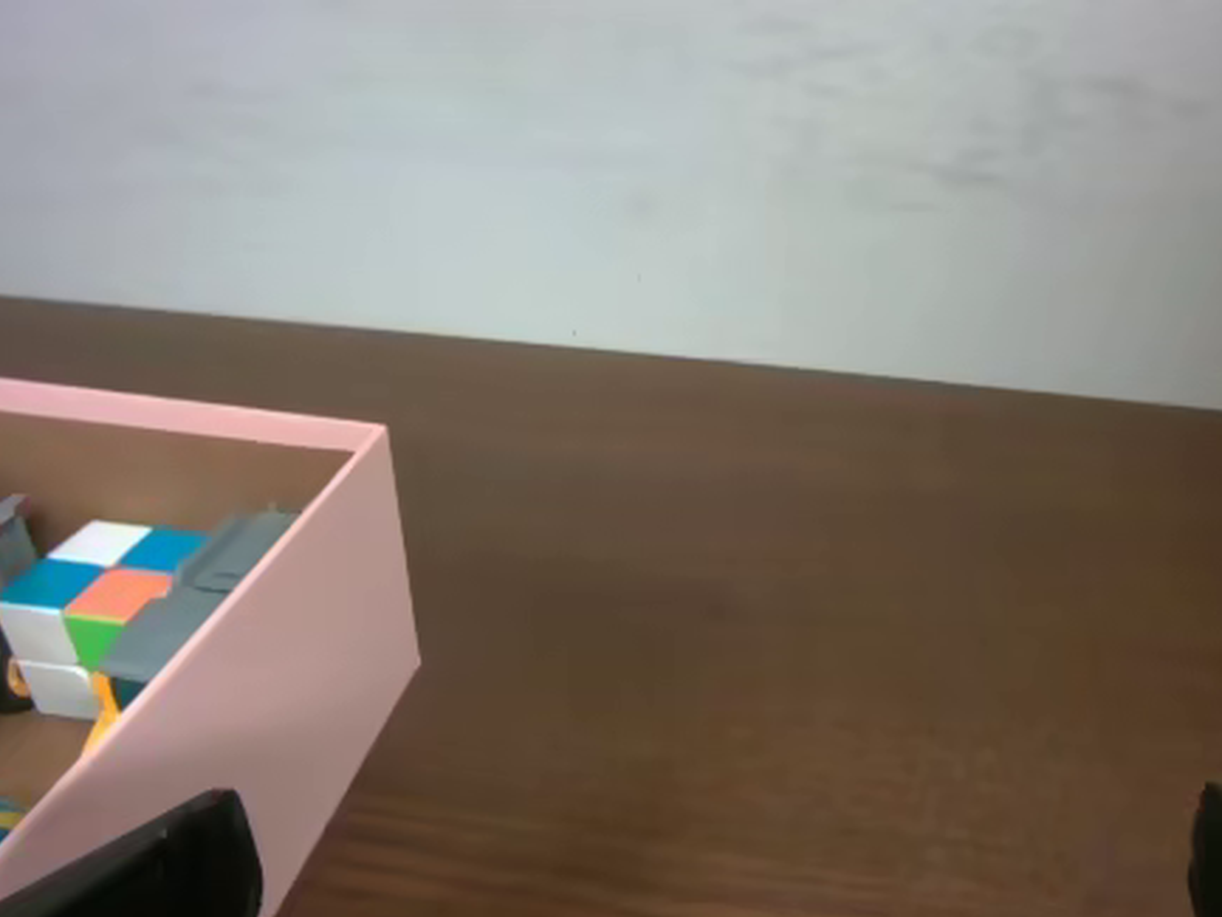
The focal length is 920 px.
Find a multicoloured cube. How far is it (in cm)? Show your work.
Location: (83, 591)
Edges: (28, 685), (126, 527)
Size in pixels = sqrt((126 - 28)^2 + (685 - 527)^2) = 186 px
True size: about 6.0 cm
Depth = focal length * true size / size in pixels = 920 * 6.0 / 186 = 29.7 cm
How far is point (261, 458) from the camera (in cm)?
30.9
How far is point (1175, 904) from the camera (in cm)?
28.4
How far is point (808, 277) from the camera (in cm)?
58.8
